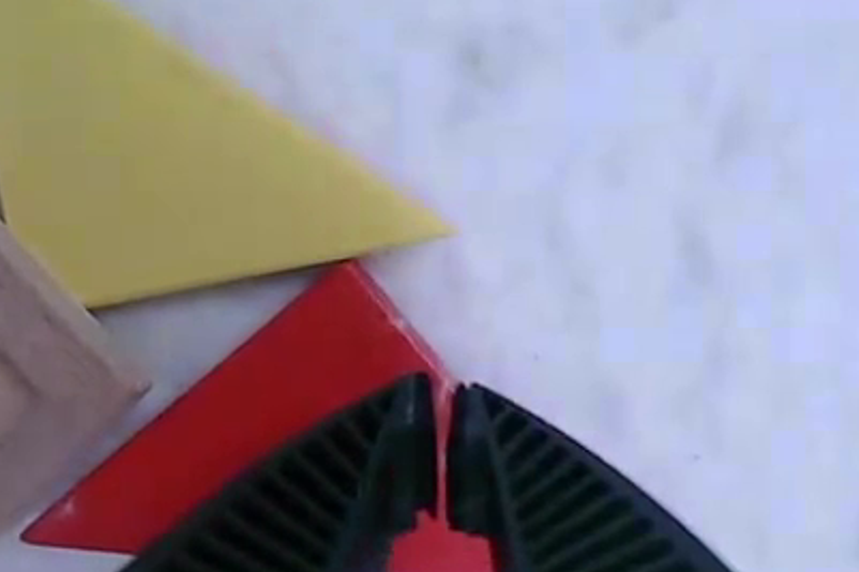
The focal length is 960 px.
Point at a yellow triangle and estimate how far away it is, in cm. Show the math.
Position in the image: (151, 178)
Endpoints: (52, 271), (194, 59)
Apparent span = √((194 - 52)² + (271 - 59)²) = 255 px
Physical span ≈ 4.0 cm
Distance from the camera = focal length × physical span / apparent span = 960 × 4.0 / 255 = 15.1 cm
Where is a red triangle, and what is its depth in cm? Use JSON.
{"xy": [341, 343], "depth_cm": 15.1}
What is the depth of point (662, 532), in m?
0.101
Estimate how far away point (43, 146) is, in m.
0.152
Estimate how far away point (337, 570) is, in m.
0.097
